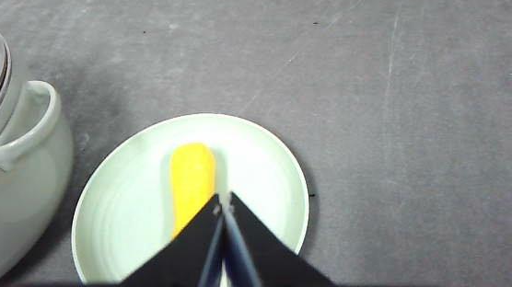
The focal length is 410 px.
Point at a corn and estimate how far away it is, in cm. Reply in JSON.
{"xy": [192, 185], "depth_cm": 34.2}
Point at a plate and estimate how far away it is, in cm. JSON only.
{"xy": [268, 171], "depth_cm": 37.6}
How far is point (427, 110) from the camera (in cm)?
40.1
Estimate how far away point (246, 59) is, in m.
0.49
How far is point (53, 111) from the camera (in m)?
0.31
